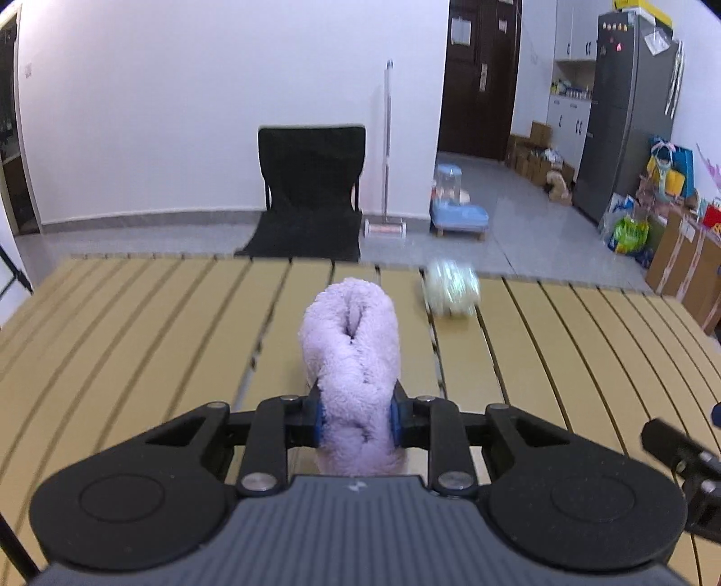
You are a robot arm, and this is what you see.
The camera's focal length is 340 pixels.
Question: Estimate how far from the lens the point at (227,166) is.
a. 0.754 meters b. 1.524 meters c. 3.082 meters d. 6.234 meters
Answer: b.

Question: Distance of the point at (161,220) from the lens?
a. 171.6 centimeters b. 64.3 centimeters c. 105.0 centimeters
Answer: a.

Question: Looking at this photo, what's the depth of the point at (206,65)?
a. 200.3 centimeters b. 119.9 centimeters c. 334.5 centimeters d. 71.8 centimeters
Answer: b.

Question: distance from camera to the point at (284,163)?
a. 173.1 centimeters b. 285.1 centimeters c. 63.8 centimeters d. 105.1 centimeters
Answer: d.

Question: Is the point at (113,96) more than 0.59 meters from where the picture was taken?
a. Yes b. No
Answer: a.

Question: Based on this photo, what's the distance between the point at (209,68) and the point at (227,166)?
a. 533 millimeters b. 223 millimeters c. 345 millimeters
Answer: a.

